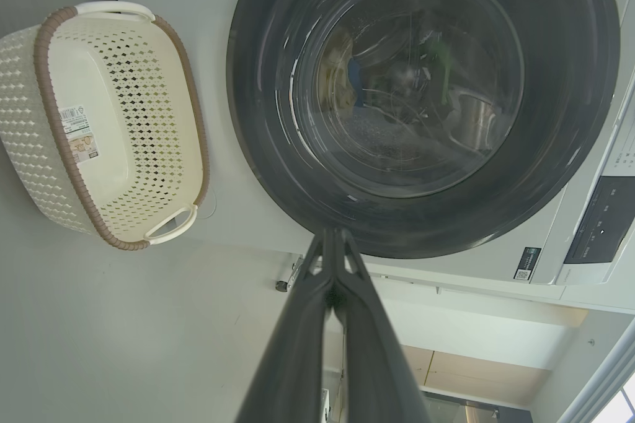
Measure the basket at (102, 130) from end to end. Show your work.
Physical size ≈ 28.2 cm
Endpoints: (66, 7), (138, 248)
Size in pixels = √((138 − 66)² + (248 − 7)²) = 252 px
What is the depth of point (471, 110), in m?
0.432
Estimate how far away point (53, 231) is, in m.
0.414
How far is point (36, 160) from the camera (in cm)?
31.9
